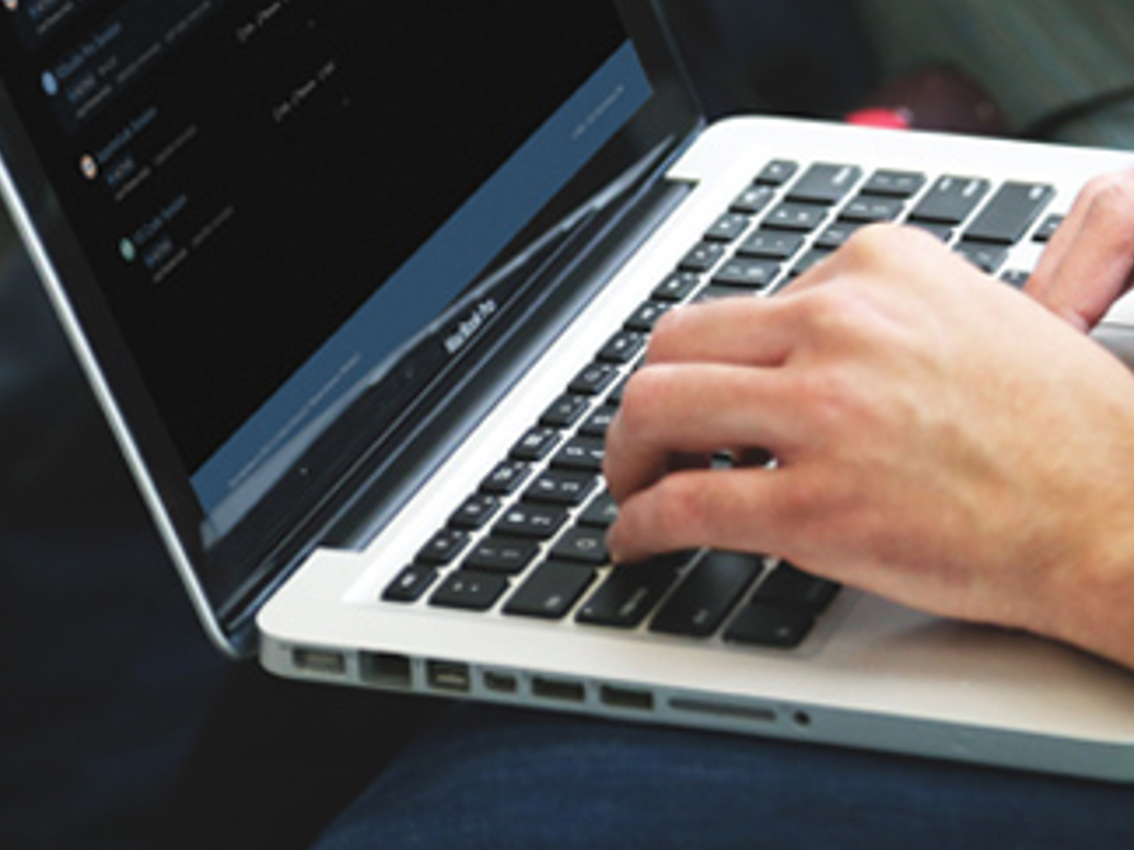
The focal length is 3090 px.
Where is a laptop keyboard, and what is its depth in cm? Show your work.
Pixel: (565, 442)
Edge pixels: (502, 610), (943, 176)
Apparent span = √((943 − 502)² + (610 − 176)²) = 619 px
True span ≈ 17.0 cm
Depth = focal length × true span ÷ apparent span = 3090 × 17.0 ÷ 619 = 84.9 cm
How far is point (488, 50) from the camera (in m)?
0.935
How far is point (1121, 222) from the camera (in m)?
0.849
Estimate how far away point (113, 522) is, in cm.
104.7
